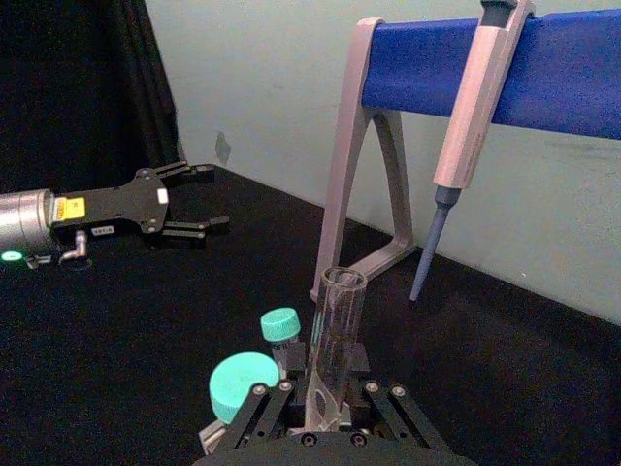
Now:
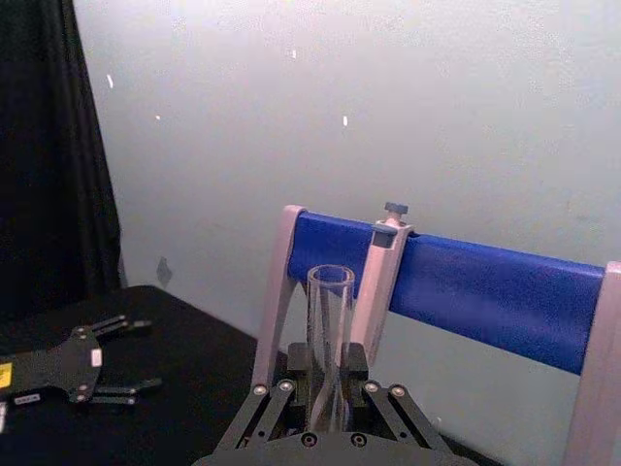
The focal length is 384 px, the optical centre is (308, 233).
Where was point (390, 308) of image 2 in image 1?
[494, 119]
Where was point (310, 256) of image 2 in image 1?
[388, 81]
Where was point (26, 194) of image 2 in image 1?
[80, 71]
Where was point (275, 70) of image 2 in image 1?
out of view
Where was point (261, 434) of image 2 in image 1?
on the gripper
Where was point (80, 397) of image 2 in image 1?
[151, 229]
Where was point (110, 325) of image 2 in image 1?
[173, 169]
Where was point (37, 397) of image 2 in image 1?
[111, 229]
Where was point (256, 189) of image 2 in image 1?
[318, 32]
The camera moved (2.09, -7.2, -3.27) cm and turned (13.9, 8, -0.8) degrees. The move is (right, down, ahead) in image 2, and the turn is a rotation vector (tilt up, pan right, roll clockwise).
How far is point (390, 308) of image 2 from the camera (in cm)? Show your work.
Same point in image 1: (494, 119)
Lens distortion: small
With the camera's turn undone = (494, 119) rotated by (-13.9, -8, 0.8) degrees = (427, 221)
Parallax in y = 221 - 308 = -87 px
Pixels from centre = 221 - 233 = -12 px
Depth = (focal length · move down - pixels from centre · move ahead) / parallax = (384 · (-7.2) - (-12) · (-3.27)) / (-87) = (-2764.8 - 39.24) / (-87) = -2804.04 / (-87) = 32.2 cm
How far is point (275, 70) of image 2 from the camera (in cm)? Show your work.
Same point in image 1: out of view, so can't triangulate
Estimated depth ≈ 51.2 cm
